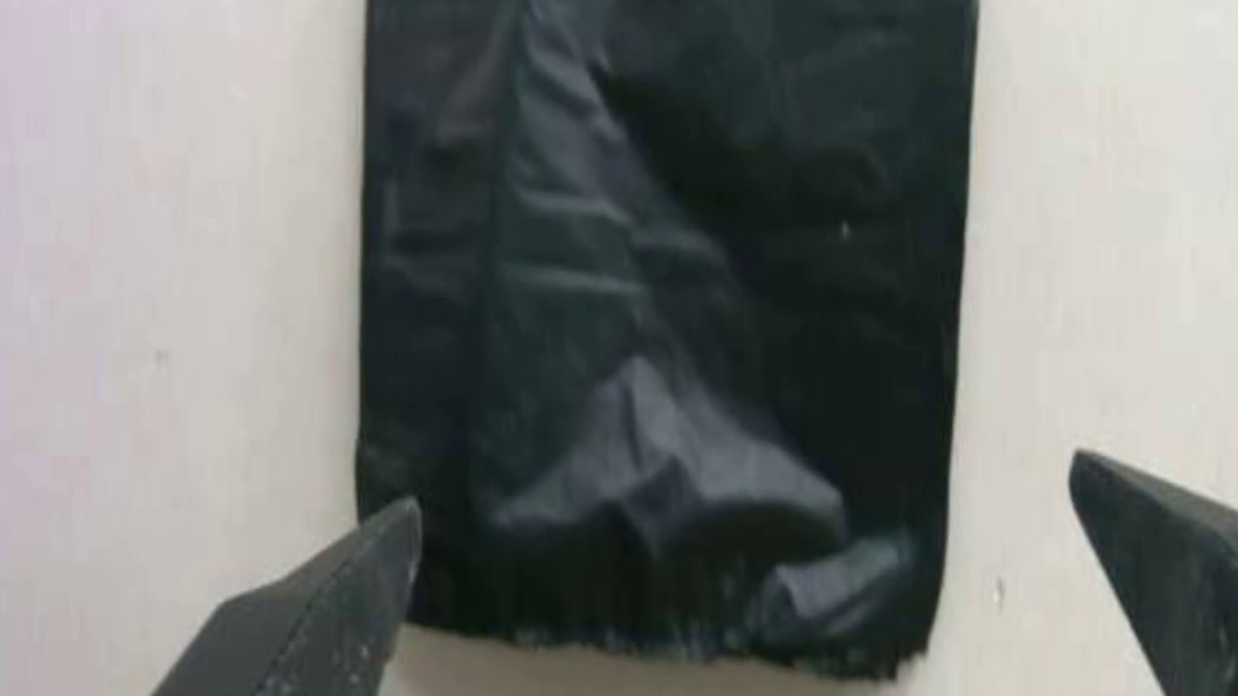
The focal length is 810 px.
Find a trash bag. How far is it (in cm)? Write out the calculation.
Position in the image: (670, 50)
Edge pixels: (363, 231), (961, 252)
Span in the image = √((961 - 363)² + (252 - 231)²) = 598 px
Real span ≈ 29.6 cm
Depth = focal length × real span / span in the image = 810 × 29.6 / 598 = 40.1 cm
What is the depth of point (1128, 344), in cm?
39.6
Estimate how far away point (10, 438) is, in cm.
51.4
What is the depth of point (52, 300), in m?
0.498
